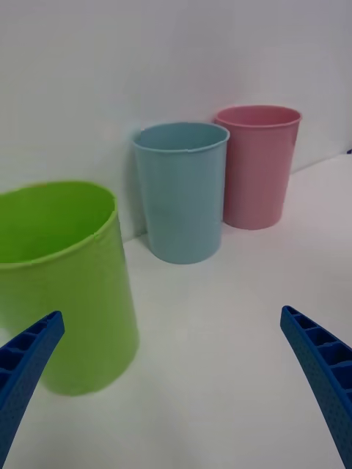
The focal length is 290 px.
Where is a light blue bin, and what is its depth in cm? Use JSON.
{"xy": [182, 194], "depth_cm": 46.2}
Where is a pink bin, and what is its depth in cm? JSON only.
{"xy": [257, 168], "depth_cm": 54.2}
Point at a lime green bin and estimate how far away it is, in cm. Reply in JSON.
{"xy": [65, 286], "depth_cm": 25.3}
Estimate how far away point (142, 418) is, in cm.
32.8
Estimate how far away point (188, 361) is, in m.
0.38
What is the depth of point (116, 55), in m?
0.45
